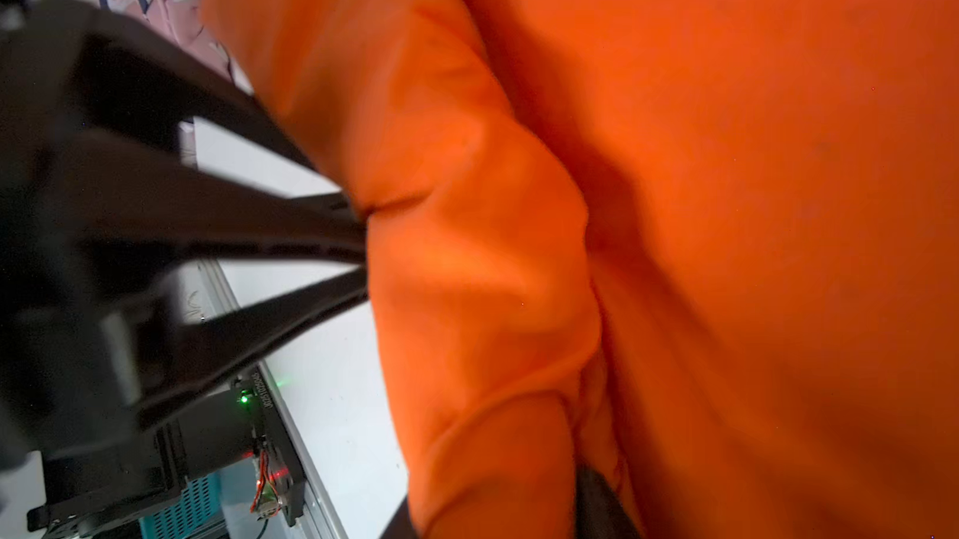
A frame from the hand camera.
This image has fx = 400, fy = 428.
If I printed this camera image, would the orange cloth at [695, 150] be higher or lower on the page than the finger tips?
higher
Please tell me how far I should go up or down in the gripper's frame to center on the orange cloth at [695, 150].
7.3 cm up
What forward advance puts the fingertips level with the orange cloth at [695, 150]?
1.3 cm
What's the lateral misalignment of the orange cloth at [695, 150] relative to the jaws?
3.6 cm to the right
